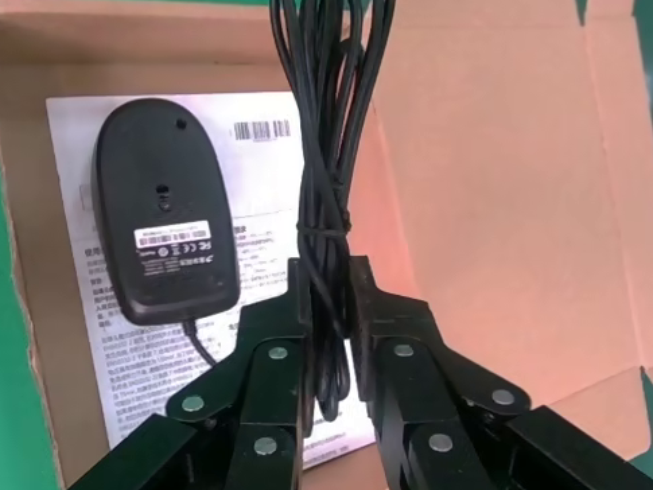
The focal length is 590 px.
Estimate the camera's range to point (648,197).

roughly 40.3 cm

Estimate the camera's range to point (613,124).

roughly 39.0 cm

I'd like the distance from the camera to point (31,478).

roughly 24.6 cm

Depth-wise, which is further back, point (392,65) or point (567,147)?

point (567,147)

What's the camera depth reading for point (644,317)?

roughly 39.0 cm

How far does the camera sit from point (453,158)?

roughly 32.2 cm

Find the distance between point (644,317) and point (567,147).

roughly 12.4 cm

